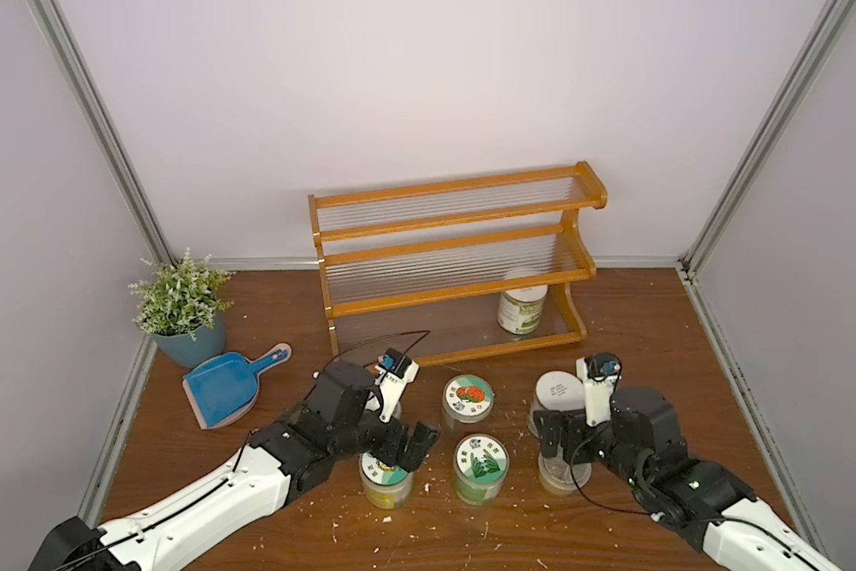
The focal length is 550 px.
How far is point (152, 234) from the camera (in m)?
1.18
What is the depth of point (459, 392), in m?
0.93
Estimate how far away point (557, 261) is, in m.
1.13
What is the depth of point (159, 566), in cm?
45.0
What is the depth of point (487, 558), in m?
0.84
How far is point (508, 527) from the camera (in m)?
0.87
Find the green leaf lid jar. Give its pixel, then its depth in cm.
(481, 461), 84.5 cm
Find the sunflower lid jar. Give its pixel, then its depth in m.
(384, 486), 0.827 m
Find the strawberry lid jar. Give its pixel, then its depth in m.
(466, 398), 0.916 m
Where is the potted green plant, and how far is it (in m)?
(181, 303), 0.972 m
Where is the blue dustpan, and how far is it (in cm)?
(220, 388), 102.8 cm
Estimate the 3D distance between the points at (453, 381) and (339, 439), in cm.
31.6
